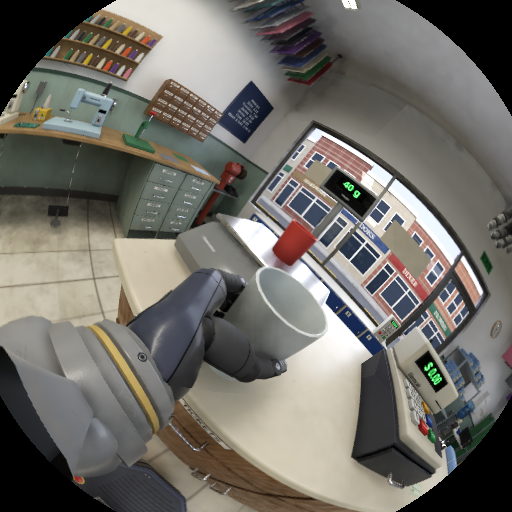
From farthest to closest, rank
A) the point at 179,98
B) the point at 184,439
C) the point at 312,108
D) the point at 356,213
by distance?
the point at 312,108, the point at 179,98, the point at 356,213, the point at 184,439

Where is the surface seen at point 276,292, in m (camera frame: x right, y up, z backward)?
(0.024, -0.043, -0.202)

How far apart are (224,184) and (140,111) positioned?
1509 mm

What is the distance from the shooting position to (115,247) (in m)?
0.255

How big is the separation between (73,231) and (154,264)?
63.33 inches

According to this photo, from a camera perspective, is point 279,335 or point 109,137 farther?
point 109,137

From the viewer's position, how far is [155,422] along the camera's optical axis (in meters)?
0.037

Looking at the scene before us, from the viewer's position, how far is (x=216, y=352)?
0.279ft

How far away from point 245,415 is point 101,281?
1365 mm

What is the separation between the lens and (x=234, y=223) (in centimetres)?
41.3

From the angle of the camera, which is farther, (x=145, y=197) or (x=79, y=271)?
(x=145, y=197)

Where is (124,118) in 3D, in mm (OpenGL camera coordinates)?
(-1332, 1393, -1024)

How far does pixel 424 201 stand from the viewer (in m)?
1.511

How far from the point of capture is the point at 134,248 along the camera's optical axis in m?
0.283

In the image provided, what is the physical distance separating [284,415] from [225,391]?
0.366ft

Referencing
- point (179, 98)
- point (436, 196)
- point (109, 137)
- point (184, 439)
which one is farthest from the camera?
point (436, 196)

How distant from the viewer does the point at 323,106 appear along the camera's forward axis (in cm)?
202.1

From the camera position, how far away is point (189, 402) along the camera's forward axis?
16.1cm

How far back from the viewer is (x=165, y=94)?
1.004m

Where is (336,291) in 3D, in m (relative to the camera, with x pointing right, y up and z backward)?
(0.904, -0.399, -1.806)

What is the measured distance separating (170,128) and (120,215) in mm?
1147

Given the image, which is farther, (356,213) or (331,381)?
(356,213)

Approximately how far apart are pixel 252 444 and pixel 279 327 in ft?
0.647
